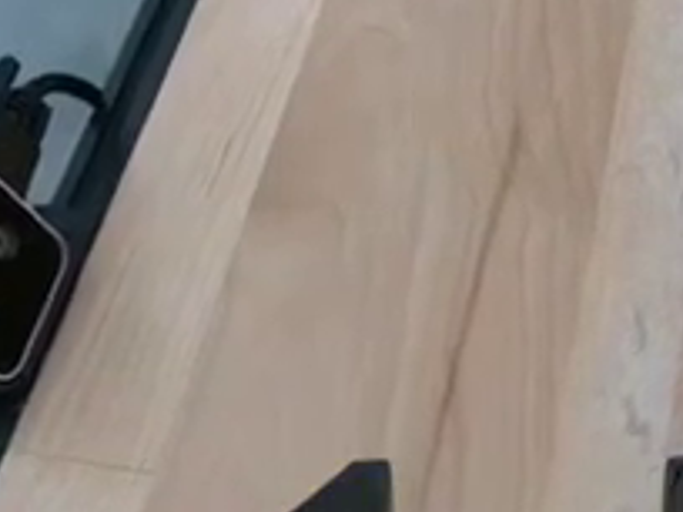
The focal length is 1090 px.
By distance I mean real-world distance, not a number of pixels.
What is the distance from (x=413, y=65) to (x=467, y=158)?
0.130ft

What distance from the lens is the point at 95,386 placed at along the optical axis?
0.921 feet

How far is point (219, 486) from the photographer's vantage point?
253 mm

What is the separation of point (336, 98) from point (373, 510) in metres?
0.228

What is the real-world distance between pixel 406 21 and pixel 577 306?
110 mm

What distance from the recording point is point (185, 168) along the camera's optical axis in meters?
0.313

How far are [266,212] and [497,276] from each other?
2.71 inches

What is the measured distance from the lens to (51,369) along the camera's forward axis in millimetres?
288

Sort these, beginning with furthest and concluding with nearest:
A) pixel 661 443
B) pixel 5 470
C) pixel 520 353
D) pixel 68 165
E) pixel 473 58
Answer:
1. pixel 68 165
2. pixel 473 58
3. pixel 5 470
4. pixel 520 353
5. pixel 661 443

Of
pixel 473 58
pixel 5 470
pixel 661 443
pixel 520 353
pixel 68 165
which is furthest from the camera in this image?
pixel 68 165

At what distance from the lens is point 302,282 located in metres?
0.278

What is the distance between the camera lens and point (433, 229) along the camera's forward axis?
27.5 centimetres

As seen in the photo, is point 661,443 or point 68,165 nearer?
point 661,443

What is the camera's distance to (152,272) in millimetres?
295

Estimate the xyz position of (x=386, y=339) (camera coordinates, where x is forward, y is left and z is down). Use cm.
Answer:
(26.1, -1.1, 2.0)

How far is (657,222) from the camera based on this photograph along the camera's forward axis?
25.5 centimetres

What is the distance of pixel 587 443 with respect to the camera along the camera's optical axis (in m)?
0.230

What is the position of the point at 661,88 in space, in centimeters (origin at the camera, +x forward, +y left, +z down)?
(27.7, -8.2, -4.3)

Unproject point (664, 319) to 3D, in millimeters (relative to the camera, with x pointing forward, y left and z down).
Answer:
(241, -73, 14)

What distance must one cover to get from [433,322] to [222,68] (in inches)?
4.57

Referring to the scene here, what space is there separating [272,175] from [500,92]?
6.6 centimetres

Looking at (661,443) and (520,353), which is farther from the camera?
(520,353)

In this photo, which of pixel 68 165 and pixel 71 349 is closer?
pixel 71 349
